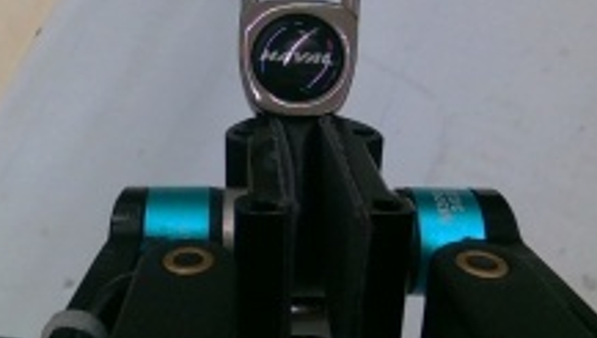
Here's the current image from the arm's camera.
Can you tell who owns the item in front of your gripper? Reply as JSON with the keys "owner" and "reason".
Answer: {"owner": null, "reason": "I can't tell who owns it from the photo."}
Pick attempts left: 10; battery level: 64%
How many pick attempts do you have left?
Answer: 10 pick attempts
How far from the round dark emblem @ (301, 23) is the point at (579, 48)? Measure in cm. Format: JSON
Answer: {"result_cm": 28.0}
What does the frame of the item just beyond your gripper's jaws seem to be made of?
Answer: It seems to be made of shiny, silver-toned metal.
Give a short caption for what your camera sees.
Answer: Black gripper facing an item with a round logo
